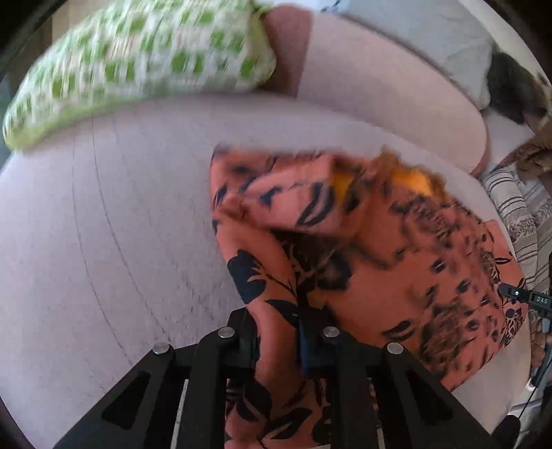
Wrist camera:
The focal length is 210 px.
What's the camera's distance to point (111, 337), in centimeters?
The depth is 9.8 centimeters.
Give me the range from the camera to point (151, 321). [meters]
0.112 meters.
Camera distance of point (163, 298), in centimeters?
Around 12.1 centimeters.
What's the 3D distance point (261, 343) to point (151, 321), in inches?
Best guess: 3.2 inches.
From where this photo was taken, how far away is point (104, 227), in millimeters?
Roughly 132 millimeters.
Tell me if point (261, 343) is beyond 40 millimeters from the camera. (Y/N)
Y
